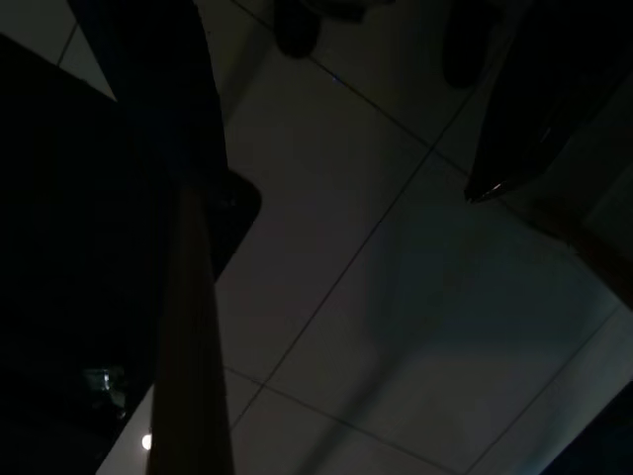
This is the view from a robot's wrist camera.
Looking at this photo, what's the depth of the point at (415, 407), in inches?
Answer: 35.3
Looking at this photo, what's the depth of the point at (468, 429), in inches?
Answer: 36.6
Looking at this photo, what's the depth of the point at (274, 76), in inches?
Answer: 24.7
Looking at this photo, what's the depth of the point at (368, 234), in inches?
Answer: 29.3
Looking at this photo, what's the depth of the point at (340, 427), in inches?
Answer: 35.5
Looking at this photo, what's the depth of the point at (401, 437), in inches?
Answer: 36.3
